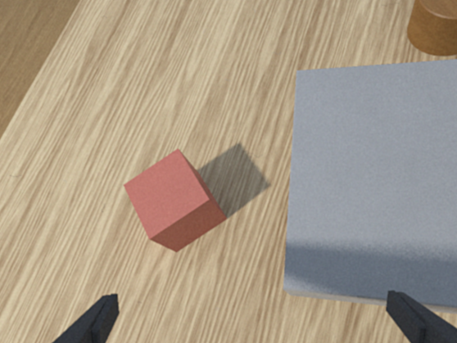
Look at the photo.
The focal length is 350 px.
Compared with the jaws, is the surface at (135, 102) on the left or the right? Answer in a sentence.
To line up with the surface at (135, 102), the gripper must shift left.
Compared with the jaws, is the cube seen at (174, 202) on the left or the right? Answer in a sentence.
To line up with the cube seen at (174, 202), the gripper must shift left.
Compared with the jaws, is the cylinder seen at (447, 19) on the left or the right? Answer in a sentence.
To line up with the cylinder seen at (447, 19), the gripper must shift right.
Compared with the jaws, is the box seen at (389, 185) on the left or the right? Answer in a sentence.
To line up with the box seen at (389, 185), the gripper must shift right.
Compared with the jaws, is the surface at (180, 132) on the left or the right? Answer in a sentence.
To line up with the surface at (180, 132), the gripper must shift left.
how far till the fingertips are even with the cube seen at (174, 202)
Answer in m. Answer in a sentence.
The axial distance from the jaws to the cube seen at (174, 202) is 0.071m.
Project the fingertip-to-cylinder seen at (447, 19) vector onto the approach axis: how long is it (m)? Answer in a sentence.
For the fingertips to be even with the cylinder seen at (447, 19), the arm must advance 0.100m.
